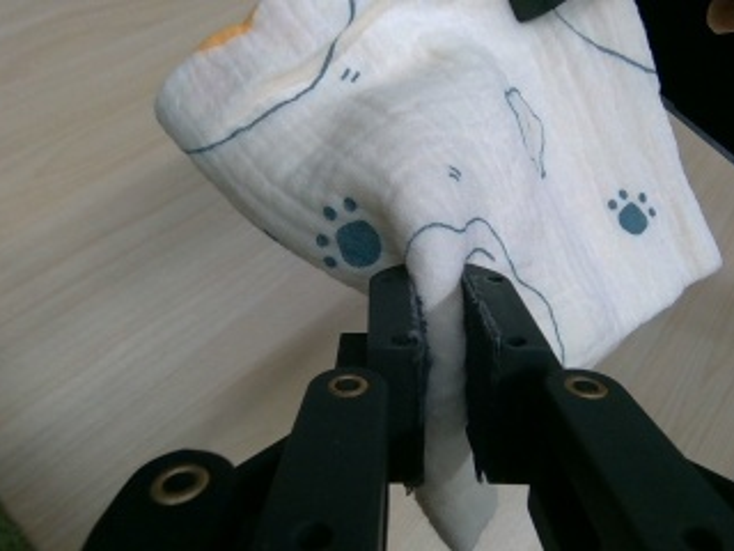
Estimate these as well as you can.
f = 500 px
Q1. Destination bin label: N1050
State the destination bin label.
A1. N1050

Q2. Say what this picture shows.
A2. A black gripper is pinching a white cloth printed with blue paw prints and lines above a pale wood-grain surface.

Q3. Can you measure the cloth at pixel (446, 173) to the surface at (482, 499)? In millimetres, please. Roughly is fine. Leave out the unit.
A3. 60

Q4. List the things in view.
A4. Gripper jaws, patterned cloth, wood-grain surface

Q5. closer one? the surface at (58, 171) / the surface at (475, 409)
A5. surface at (475, 409)

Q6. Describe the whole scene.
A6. A black two-jawed gripper with brass-coloured rings at its joints holds a fold of white cloth between its jaws. The cloth has blue paw prints and thin blue lines, with a patch of orange near the top left. Behind it is a light wood-grain surface, with a dark area in the top right corner and a bit of green in the bottom left.

Q7. How far off is the surface at (287, 478) from whoever took this picture? In millimetres, please. Roughly is fine. Leave out the unit.
A7. 52

Q8. What's the camera's distance to the cloth at pixel (446, 173)? In millimetres, please. Roughly is fine. Leave out the unit.
A8. 94

